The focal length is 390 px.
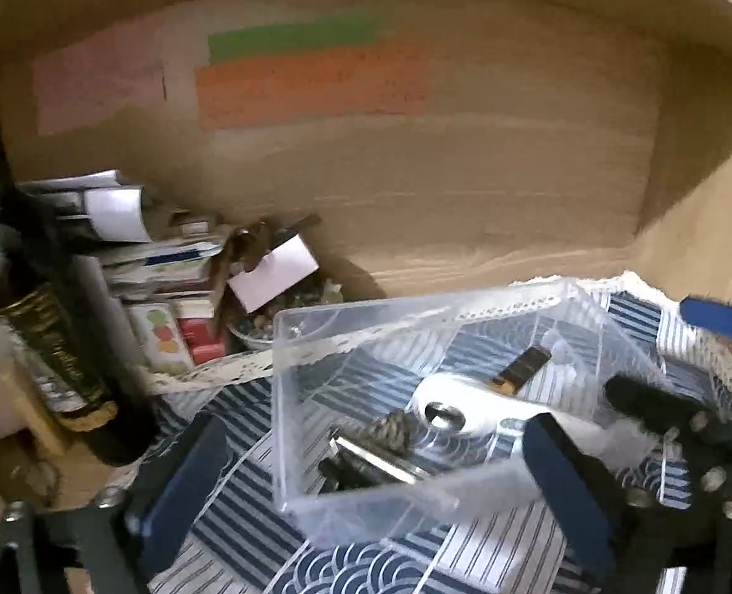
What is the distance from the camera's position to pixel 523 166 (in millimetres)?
368

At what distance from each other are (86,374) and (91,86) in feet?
0.849

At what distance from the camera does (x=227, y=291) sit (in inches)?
12.31

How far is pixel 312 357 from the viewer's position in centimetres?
31.5

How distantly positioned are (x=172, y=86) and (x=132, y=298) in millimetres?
189

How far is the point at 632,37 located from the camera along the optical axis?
0.934 ft

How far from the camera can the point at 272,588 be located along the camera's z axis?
0.560 feet

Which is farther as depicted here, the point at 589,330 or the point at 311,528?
the point at 589,330

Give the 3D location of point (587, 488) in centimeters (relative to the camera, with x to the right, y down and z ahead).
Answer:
(4.9, 4.2, 6.7)

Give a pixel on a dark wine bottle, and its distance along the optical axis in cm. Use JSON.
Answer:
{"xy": [42, 338], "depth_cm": 17.1}

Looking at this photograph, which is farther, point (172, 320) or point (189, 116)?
point (189, 116)

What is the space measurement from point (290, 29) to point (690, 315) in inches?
14.11

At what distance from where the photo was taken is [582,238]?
0.428 meters

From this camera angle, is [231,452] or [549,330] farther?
[549,330]

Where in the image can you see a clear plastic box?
(312, 344)

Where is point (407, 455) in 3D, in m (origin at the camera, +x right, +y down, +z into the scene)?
(0.028, 0.110, 0.251)

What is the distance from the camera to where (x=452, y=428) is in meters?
0.255

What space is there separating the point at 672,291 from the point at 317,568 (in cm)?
48.8

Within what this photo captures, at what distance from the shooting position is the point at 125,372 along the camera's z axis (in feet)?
0.844
